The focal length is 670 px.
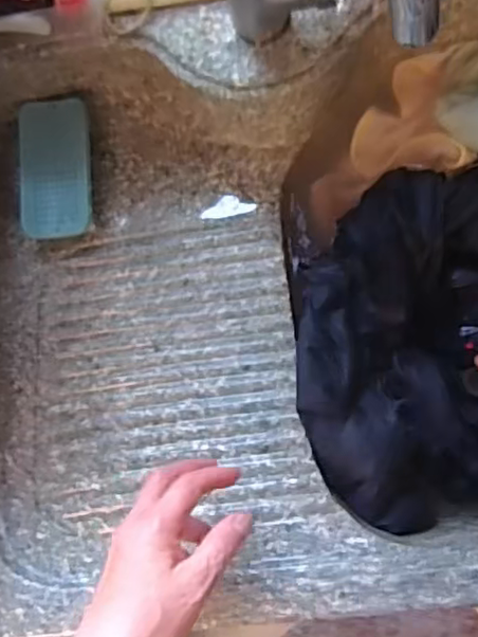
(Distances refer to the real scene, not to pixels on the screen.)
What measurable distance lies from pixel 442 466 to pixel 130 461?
27.5 centimetres

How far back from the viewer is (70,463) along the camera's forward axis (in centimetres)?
60.9

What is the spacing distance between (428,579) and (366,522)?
0.218ft

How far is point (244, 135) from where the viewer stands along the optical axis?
0.644 metres

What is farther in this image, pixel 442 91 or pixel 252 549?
pixel 442 91

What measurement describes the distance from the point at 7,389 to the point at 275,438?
0.825 feet

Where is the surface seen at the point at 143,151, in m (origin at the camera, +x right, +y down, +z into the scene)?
(-0.097, -0.172, 0.686)

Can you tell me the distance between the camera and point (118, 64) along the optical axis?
2.079 feet

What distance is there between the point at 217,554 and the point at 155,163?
0.404 m

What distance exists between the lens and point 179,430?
1.975ft

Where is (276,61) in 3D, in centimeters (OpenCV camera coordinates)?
(3.3, -22.2, 56.7)

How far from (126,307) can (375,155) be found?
0.972 feet

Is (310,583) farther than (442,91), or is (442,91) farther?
(442,91)

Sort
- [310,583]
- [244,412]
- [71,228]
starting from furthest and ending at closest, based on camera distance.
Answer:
[71,228], [244,412], [310,583]

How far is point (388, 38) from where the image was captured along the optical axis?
0.636 m

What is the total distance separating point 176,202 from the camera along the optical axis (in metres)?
0.673

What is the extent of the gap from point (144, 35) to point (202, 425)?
1.151ft

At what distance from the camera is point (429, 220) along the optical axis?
0.606 meters

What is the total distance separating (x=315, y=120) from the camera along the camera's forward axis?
0.651 metres

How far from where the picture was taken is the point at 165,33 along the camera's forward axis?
58.7cm

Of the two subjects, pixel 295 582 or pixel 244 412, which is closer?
pixel 295 582

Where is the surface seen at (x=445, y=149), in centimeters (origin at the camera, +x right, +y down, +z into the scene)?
(20.8, -17.0, 65.1)

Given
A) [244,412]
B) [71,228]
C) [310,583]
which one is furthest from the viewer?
[71,228]
